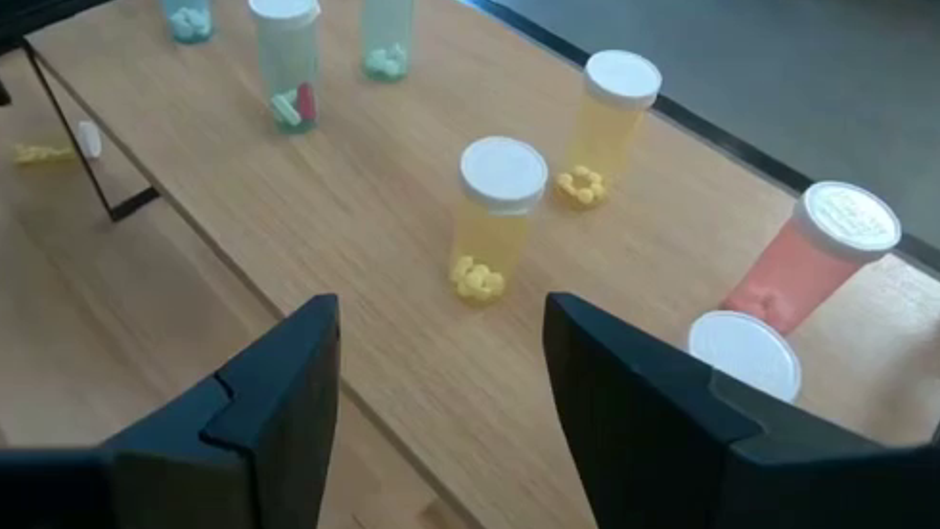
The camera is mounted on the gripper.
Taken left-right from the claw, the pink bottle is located 0.116 meters to the right.
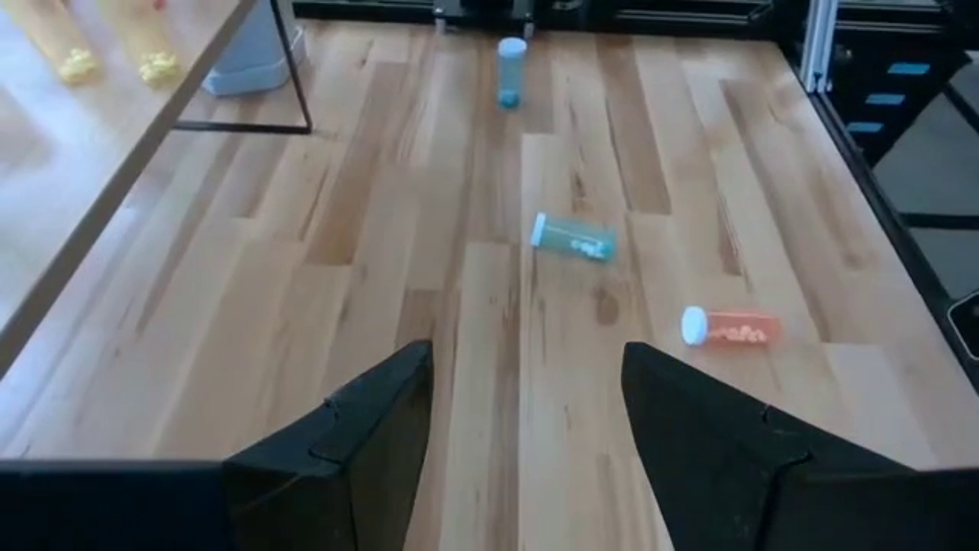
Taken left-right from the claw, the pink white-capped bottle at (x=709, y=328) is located 0.139 meters to the right.
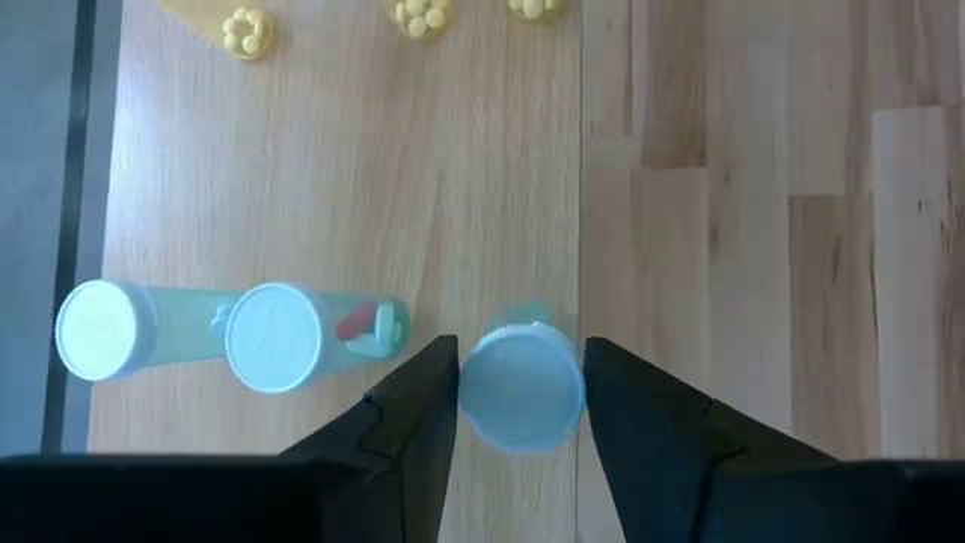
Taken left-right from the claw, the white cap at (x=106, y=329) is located 0.109 meters to the left.
